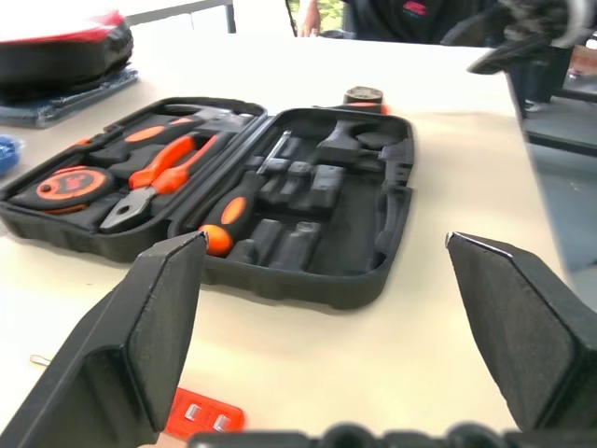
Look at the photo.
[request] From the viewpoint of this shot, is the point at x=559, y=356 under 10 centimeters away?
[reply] Yes
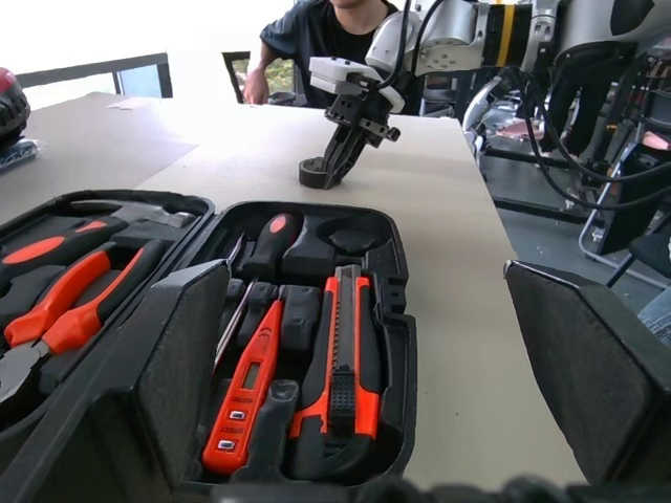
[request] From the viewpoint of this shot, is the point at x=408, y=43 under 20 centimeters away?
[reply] No
